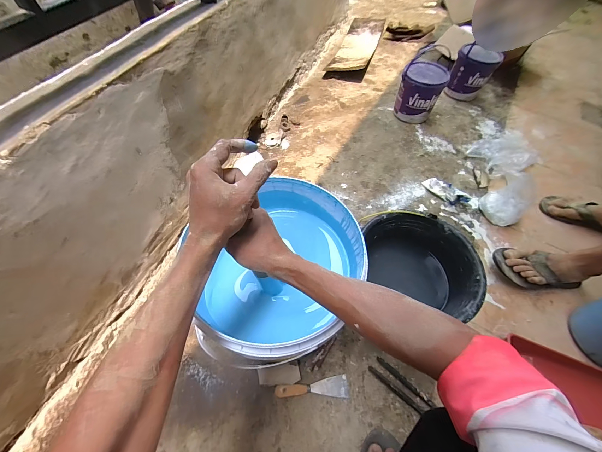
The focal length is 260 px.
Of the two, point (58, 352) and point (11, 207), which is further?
point (58, 352)

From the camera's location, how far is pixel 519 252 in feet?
2.49

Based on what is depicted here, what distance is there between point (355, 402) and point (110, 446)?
0.54 m

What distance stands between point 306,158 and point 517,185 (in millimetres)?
727

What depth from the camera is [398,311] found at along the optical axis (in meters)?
0.29

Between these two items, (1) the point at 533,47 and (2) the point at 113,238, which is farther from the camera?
(1) the point at 533,47

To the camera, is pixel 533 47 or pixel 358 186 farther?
pixel 533 47

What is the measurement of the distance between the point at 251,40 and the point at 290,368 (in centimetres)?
101.2

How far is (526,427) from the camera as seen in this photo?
192 mm

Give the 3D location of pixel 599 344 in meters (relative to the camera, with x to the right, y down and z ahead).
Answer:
(0.803, 0.319, 0.702)

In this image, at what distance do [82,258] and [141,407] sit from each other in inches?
17.90

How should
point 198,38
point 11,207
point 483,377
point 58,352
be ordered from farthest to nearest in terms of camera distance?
point 198,38
point 58,352
point 11,207
point 483,377

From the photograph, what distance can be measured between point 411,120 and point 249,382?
1.19 meters

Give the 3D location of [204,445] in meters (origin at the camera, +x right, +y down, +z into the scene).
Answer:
(-0.211, 0.478, 0.569)

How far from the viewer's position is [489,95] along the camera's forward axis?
1.27m

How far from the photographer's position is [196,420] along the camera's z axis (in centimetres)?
59.5

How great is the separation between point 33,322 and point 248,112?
2.768 ft

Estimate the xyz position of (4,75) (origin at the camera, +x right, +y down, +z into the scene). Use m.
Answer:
(-1.450, -0.735, 1.275)

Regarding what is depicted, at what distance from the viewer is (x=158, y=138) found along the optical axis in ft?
2.12

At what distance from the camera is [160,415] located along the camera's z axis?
9.97 inches

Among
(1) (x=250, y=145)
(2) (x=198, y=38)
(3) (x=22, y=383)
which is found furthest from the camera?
(2) (x=198, y=38)

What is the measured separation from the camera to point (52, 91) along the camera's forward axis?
0.47 m

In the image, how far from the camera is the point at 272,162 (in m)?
0.31
